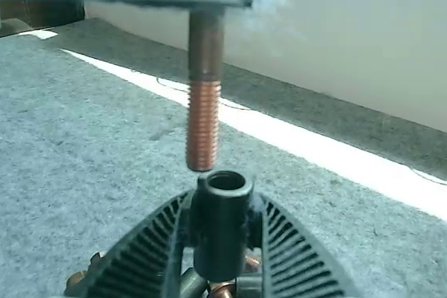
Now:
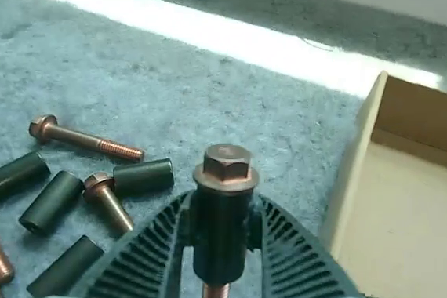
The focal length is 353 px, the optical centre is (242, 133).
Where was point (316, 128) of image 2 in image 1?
[433, 267]
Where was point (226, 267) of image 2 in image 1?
on the gripper
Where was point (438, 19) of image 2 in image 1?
out of view
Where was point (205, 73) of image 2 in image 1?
[316, 190]
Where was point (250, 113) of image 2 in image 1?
[361, 238]
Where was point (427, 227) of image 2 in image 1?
out of view
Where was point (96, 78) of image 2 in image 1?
hidden
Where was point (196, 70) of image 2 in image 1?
[308, 187]
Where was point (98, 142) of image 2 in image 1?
hidden
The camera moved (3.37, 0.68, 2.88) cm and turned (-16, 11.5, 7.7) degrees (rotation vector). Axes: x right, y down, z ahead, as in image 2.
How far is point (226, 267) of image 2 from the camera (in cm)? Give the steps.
Same point in image 1: it moves with the camera, so can't triangulate
Estimated depth ≈ 11.7 cm
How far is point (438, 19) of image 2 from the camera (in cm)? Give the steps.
Same point in image 1: out of view, so can't triangulate
Estimated depth ≈ 40.4 cm
